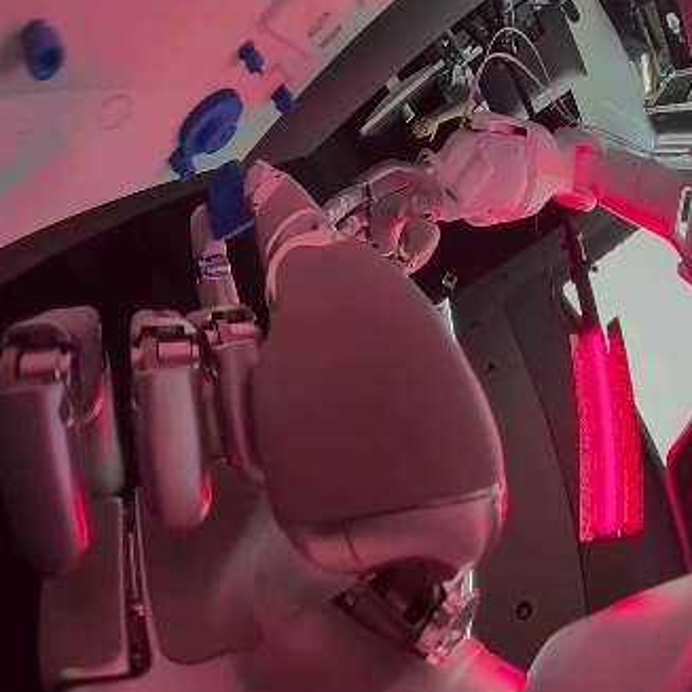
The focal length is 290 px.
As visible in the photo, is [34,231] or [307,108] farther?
[307,108]

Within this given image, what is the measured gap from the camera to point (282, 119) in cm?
32.8

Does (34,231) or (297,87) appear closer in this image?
(34,231)

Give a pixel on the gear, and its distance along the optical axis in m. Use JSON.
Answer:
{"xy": [212, 125], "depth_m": 0.179}

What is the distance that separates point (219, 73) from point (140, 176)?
98 mm

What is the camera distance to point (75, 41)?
45 mm

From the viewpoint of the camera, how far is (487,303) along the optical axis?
8.447ft

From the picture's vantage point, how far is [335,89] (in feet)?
1.21

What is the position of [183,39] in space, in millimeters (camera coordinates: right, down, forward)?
(-79, -127, 93)

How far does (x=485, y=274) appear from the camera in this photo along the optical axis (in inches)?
114.08

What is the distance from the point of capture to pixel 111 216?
194 millimetres

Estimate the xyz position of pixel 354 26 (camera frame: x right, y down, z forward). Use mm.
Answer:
(23, -249, 211)

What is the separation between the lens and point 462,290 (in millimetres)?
2977

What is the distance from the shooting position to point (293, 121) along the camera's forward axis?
1.207ft

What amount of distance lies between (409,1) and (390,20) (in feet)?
0.10

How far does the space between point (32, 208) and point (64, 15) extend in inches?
4.41

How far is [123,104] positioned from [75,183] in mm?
57
